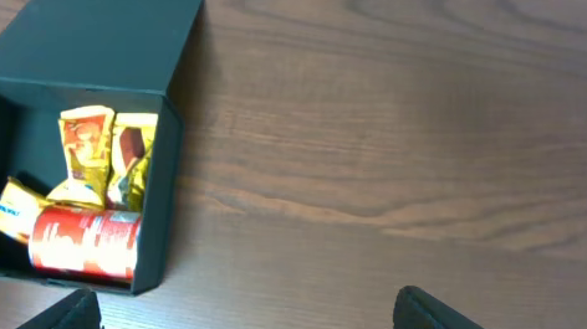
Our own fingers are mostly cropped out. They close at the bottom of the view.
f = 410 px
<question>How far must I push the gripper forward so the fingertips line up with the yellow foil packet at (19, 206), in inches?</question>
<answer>11.4 in or so.</answer>
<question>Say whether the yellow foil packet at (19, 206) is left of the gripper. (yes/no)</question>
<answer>yes</answer>
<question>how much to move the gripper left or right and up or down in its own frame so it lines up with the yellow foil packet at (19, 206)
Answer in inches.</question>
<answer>Shift 9.2 in left and 5.3 in down.</answer>
